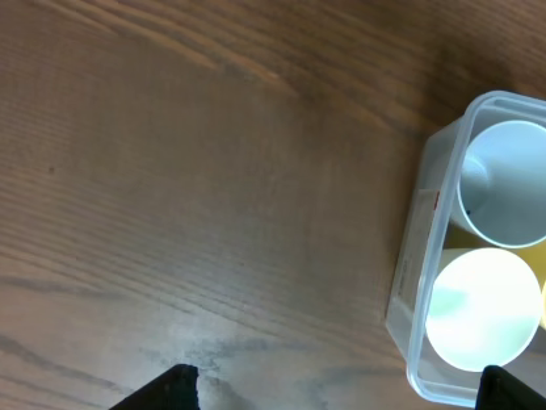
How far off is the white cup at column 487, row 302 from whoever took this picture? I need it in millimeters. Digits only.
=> 266
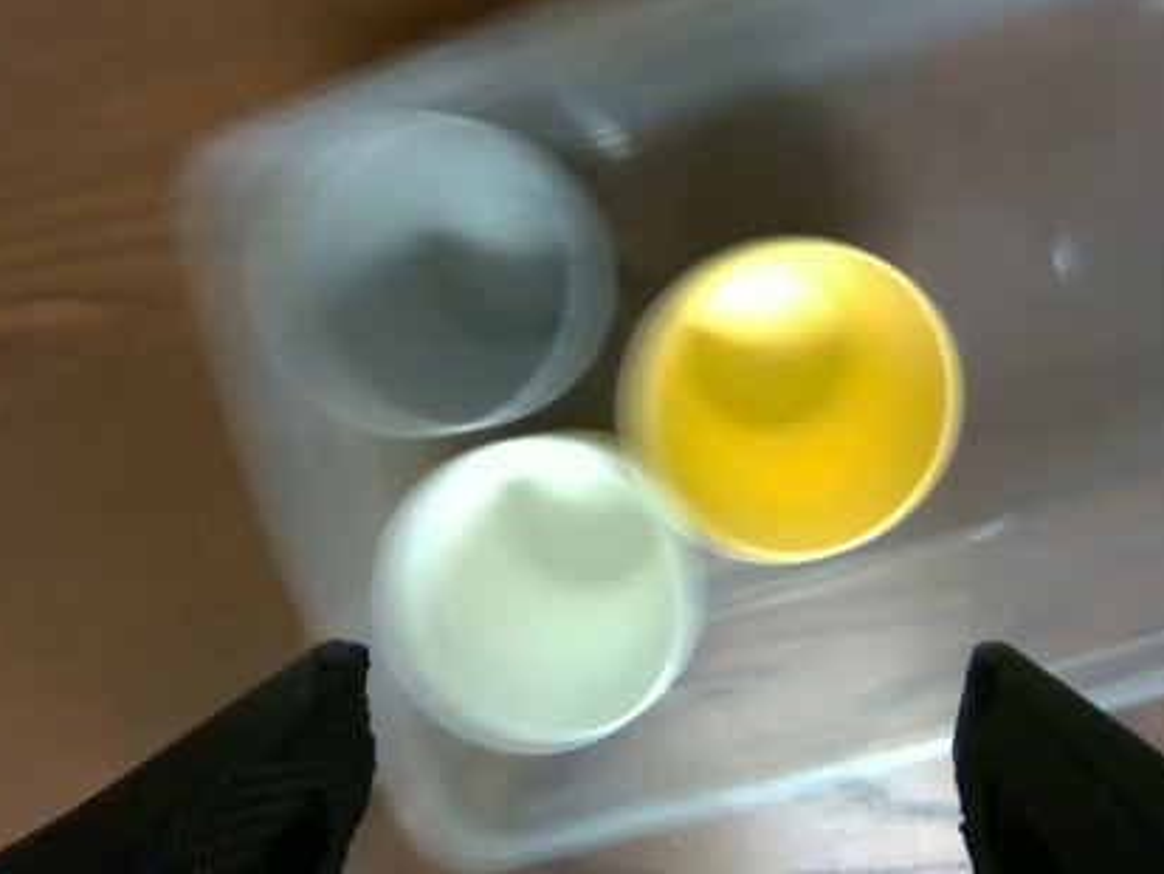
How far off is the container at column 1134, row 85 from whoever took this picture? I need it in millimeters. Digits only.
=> 290
